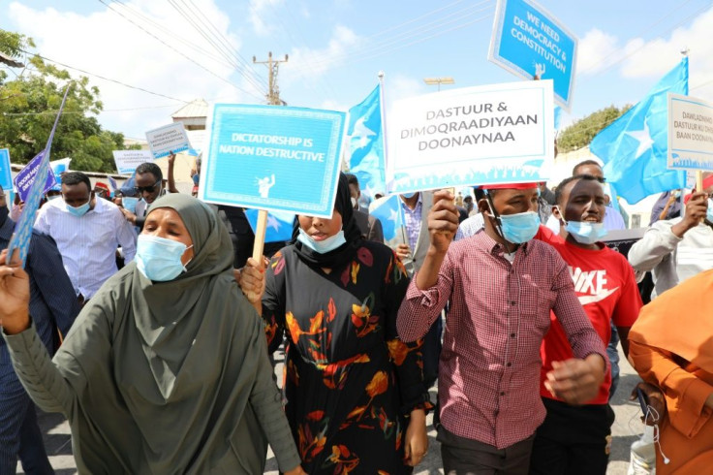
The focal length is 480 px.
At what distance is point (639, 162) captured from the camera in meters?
4.90

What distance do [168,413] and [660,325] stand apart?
1893 mm

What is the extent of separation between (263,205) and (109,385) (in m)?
0.85

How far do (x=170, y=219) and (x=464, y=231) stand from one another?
237cm

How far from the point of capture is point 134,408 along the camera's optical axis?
1719mm

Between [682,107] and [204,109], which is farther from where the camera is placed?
[204,109]

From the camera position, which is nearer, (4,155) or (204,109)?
(4,155)

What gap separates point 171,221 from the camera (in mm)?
1833

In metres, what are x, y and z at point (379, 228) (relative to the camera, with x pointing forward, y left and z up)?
(4.65, -0.22, 0.09)

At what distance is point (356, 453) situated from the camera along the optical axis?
77.4 inches

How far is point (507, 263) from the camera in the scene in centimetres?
196

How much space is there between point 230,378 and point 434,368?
2284 mm

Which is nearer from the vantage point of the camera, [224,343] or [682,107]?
[224,343]

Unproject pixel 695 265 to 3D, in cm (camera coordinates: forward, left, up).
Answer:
(312, -219, -18)

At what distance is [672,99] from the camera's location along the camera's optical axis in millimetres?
2979

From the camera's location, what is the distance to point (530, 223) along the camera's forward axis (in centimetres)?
189

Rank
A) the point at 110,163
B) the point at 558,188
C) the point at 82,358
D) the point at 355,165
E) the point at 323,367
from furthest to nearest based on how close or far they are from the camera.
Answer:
the point at 110,163 → the point at 355,165 → the point at 558,188 → the point at 323,367 → the point at 82,358

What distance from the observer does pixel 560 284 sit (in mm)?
1985

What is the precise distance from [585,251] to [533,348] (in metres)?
0.72

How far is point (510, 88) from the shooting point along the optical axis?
180 centimetres

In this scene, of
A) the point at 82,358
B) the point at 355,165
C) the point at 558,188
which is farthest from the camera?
the point at 355,165

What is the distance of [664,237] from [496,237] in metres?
1.43

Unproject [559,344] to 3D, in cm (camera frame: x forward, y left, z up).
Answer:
(218, -92, -48)
